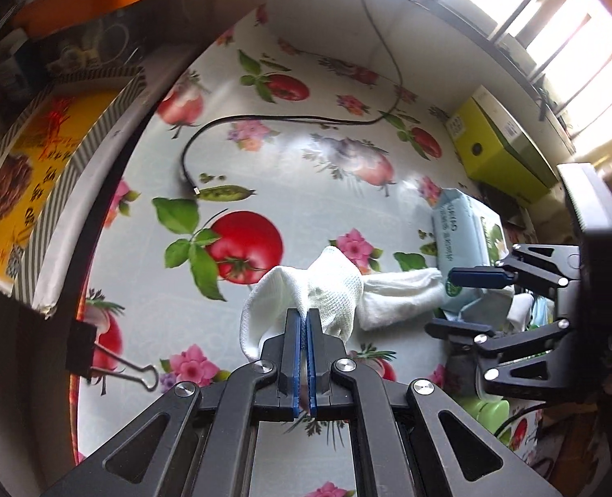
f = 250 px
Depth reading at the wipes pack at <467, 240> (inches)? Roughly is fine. 9 inches
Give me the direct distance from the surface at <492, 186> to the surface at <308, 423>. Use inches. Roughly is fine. 20 inches
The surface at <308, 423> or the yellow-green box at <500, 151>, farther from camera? the yellow-green box at <500, 151>
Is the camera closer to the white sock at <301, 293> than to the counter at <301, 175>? yes
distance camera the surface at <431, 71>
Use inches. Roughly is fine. 14 inches
